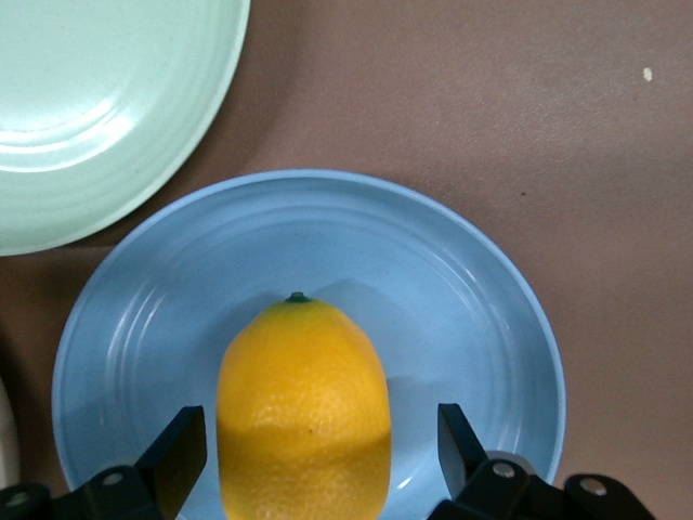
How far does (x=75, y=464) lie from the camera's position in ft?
0.525

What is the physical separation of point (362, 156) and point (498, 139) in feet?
0.180

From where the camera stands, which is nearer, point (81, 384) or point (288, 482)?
point (288, 482)

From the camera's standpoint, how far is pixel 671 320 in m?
0.180

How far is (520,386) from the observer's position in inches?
6.56

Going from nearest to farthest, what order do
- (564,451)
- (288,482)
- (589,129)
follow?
1. (288,482)
2. (589,129)
3. (564,451)

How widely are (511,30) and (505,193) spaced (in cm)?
6.2

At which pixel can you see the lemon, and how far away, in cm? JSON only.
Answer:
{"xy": [302, 412], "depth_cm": 12.1}

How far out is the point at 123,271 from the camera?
0.486ft

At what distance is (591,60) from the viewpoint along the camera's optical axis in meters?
0.161

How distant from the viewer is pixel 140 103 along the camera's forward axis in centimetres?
14.7

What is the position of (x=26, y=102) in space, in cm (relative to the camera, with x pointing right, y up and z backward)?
(-11.6, 5.8, -15.0)

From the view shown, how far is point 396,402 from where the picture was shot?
175 mm

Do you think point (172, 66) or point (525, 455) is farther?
point (525, 455)

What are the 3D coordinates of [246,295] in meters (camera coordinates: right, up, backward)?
(-0.040, -0.013, -0.165)

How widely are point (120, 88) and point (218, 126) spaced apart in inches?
1.39

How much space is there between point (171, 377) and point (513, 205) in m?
0.156

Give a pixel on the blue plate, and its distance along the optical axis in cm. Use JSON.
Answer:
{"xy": [466, 303], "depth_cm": 16.2}

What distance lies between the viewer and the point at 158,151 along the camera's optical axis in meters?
0.143
